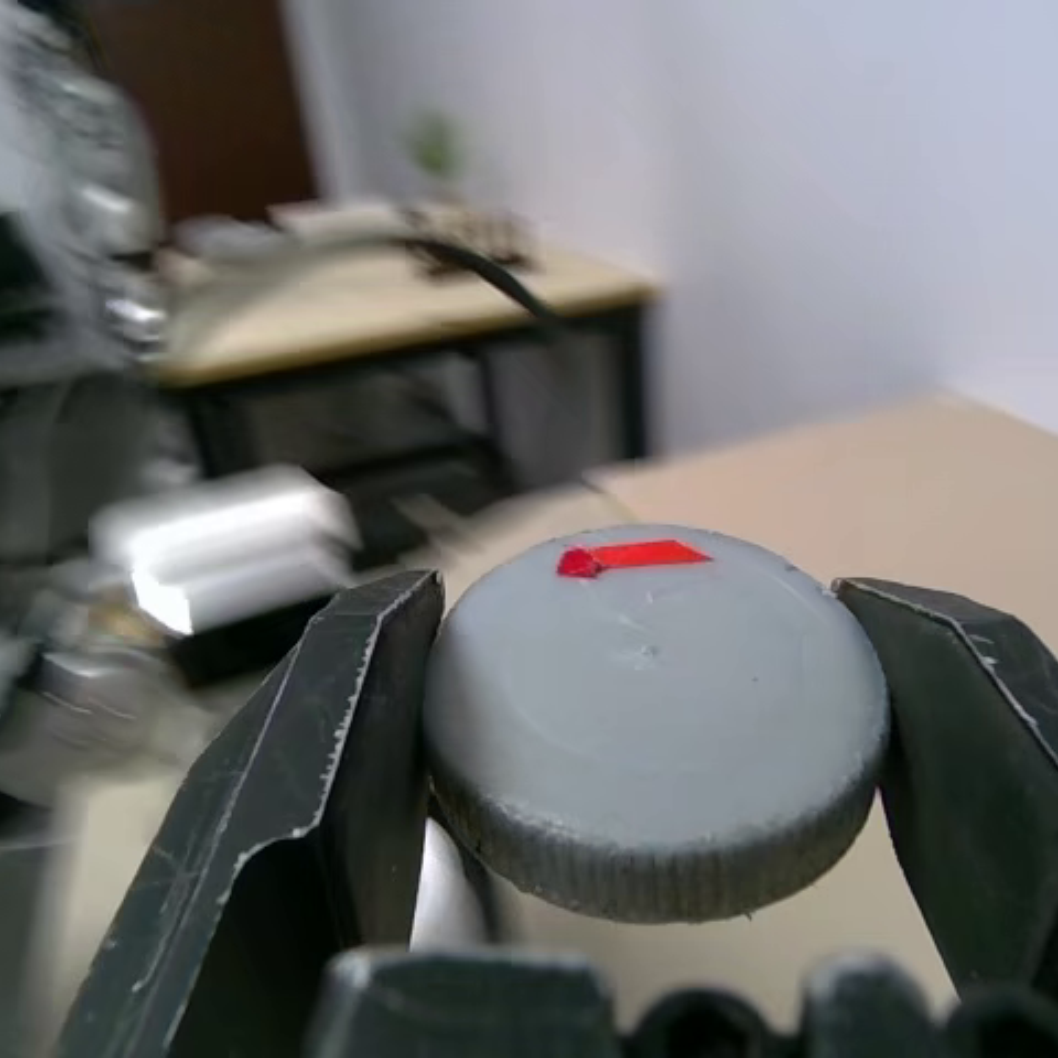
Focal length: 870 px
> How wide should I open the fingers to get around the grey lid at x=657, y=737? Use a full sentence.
The grey lid at x=657, y=737 has a width of 4.3 centimetres.
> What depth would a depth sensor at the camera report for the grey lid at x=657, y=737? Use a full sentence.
From the look of it, the grey lid at x=657, y=737 is 8.0 centimetres from the camera.
